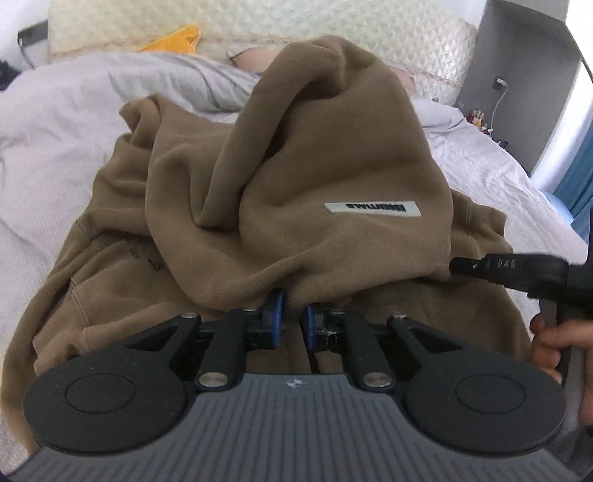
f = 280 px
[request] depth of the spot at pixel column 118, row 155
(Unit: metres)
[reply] around 0.292 meters
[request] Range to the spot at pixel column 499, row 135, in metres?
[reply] around 1.230 meters
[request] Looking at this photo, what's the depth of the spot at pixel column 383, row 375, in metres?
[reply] around 0.061 meters
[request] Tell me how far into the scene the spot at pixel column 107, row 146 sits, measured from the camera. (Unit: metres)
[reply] around 0.414 meters
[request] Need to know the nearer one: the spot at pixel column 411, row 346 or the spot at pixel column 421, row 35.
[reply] the spot at pixel column 411, row 346
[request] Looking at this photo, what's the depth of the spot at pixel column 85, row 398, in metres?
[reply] around 0.042 meters
